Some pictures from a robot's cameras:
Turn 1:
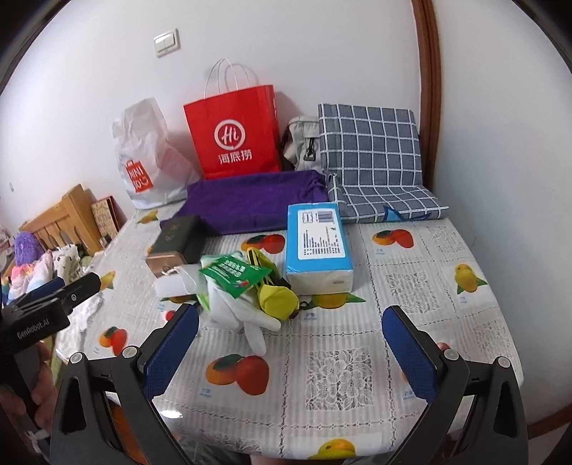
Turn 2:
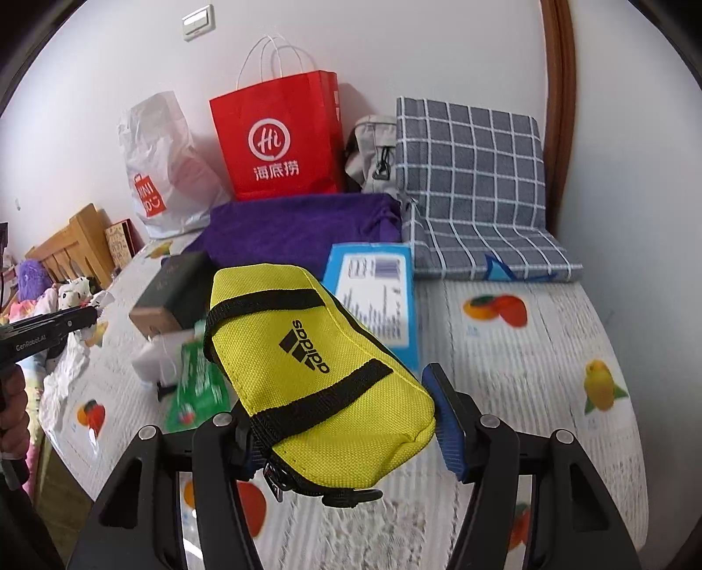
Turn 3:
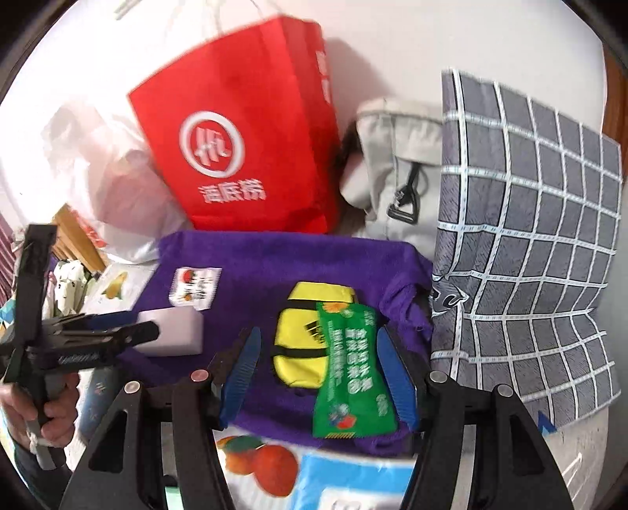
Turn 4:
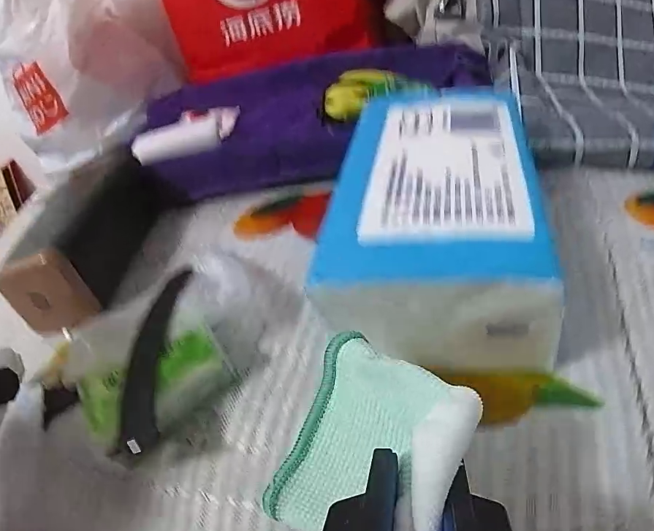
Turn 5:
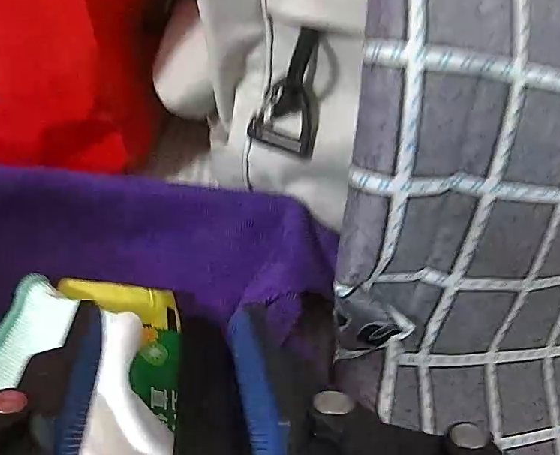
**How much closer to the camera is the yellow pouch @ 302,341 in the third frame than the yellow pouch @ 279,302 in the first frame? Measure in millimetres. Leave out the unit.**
47

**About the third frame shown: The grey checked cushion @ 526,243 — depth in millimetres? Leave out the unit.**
149

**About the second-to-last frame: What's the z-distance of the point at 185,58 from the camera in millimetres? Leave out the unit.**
500

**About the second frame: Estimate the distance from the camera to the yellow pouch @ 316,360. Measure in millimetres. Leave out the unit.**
91

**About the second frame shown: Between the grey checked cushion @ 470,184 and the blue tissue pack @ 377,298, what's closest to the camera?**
blue tissue pack

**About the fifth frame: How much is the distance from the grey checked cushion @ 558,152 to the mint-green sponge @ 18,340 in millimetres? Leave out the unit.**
230

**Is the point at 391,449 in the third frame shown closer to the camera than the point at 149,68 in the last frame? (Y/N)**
Y

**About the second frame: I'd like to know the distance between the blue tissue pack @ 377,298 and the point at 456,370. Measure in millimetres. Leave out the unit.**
102

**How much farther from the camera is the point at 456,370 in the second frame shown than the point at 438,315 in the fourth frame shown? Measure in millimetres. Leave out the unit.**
88

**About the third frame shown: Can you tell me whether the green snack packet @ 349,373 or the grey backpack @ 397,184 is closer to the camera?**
green snack packet

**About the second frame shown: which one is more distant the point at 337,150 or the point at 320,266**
point at 337,150

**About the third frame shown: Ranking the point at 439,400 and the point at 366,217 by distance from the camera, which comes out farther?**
point at 366,217

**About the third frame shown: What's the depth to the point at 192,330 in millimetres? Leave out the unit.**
223

